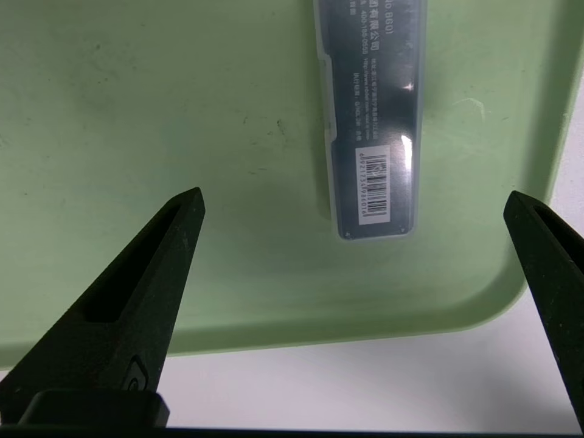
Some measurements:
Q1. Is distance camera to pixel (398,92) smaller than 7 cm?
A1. no

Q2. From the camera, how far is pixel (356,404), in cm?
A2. 25.8 cm

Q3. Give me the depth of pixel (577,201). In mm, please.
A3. 173 mm

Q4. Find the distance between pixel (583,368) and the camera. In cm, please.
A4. 7.6 cm

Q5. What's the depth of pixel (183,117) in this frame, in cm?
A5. 15.7 cm

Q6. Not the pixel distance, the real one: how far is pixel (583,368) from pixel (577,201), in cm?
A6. 12.7 cm

